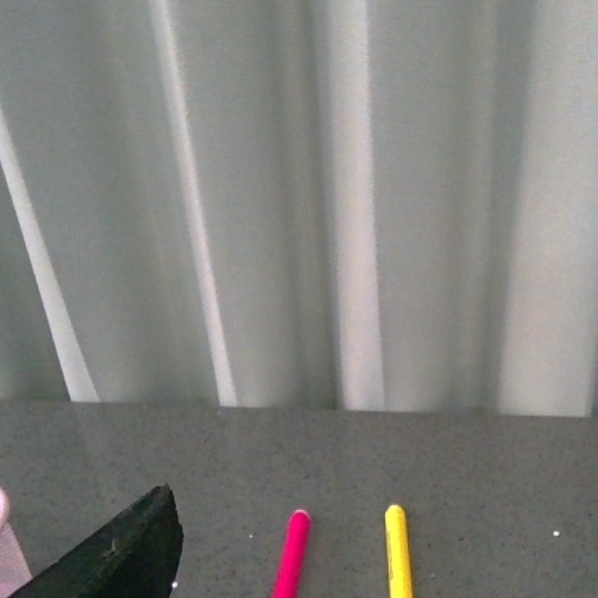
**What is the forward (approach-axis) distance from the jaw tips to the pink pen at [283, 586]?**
The pink pen at [283, 586]: 230 millimetres.

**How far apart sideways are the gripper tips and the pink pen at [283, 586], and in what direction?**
Looks like 74 millimetres left.

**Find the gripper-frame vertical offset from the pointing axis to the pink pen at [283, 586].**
Shift 284 millimetres down.

